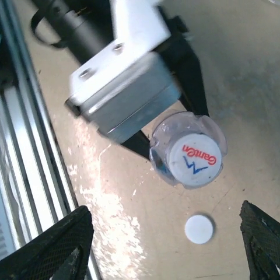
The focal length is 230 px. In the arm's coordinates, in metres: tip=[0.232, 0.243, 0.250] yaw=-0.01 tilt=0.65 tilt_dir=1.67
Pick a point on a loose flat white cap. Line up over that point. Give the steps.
Loose flat white cap: pixel (200, 228)
Going straight down, the gripper lands at: (180, 187)
Offset right in the image: about 0.028 m
Offset up in the image: about -0.056 m
Image right, in the arm's axes = (cos(yaw), sin(yaw)) = (cos(-0.01), sin(-0.01)) = (1.000, -0.010)
Image up, in the arm's axes = (-sin(yaw), cos(yaw)) = (0.010, 1.000)
Move = offset right * image right + offset up * image up = 0.028 * (1.000, -0.010) + (-0.056) * (0.010, 1.000) = (0.027, -0.056) m
Goal = tip + move = (0.232, 0.243) + (0.027, -0.056) = (0.259, 0.187) m
Length of the move = sqrt(0.027^2 + (-0.056)^2) = 0.062 m
Already lined up (within 0.02 m)? 0.062 >= 0.02, so no
